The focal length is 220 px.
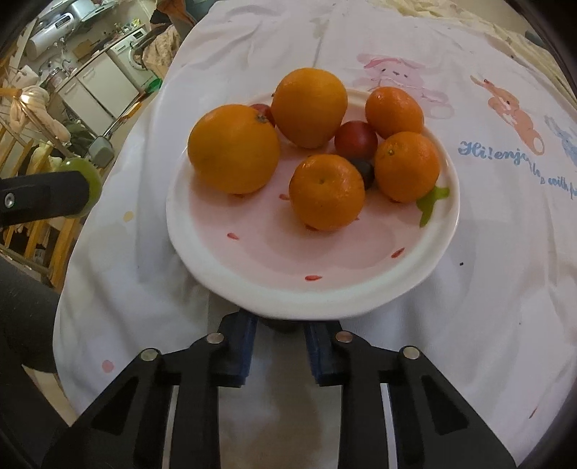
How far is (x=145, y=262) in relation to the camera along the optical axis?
143 millimetres

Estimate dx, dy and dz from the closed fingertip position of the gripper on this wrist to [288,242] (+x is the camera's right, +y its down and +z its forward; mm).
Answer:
(4, -35, 6)

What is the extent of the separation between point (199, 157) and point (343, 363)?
0.127 m

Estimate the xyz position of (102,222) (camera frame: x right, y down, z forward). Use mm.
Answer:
(-164, -17, 158)

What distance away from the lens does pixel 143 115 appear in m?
0.216

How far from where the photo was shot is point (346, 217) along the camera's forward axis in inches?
4.49

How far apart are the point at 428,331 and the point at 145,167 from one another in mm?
246

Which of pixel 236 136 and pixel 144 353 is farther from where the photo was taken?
pixel 236 136

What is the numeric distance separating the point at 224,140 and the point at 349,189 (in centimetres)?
7.4

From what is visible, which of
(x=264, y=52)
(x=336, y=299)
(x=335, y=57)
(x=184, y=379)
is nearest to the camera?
(x=184, y=379)

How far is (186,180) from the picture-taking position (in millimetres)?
149

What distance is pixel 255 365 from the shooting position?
0.357ft

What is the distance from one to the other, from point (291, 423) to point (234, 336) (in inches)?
2.53

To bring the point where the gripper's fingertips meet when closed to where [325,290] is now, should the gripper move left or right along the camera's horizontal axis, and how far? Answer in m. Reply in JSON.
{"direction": "right", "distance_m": 0.021}

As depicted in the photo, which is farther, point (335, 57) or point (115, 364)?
point (335, 57)

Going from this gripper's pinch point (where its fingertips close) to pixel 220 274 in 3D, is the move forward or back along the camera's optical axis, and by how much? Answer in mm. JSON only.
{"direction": "back", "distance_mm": 19}

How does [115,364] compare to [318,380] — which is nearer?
[318,380]

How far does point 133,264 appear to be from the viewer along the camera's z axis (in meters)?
0.144

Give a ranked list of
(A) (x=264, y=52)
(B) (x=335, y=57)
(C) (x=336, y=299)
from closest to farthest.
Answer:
(C) (x=336, y=299)
(B) (x=335, y=57)
(A) (x=264, y=52)

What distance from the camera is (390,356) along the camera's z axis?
6.9 cm

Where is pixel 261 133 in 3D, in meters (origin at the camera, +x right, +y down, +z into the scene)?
(-0.011, -0.064, 0.123)

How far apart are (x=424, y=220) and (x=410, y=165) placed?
0.105 ft

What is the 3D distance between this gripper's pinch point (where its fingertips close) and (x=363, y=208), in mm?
77

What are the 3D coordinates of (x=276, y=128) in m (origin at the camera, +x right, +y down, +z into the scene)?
(-0.003, -0.089, 0.162)

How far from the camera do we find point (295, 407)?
94 mm

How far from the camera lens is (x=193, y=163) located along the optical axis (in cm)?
12.5

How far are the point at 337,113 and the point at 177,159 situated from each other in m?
0.135
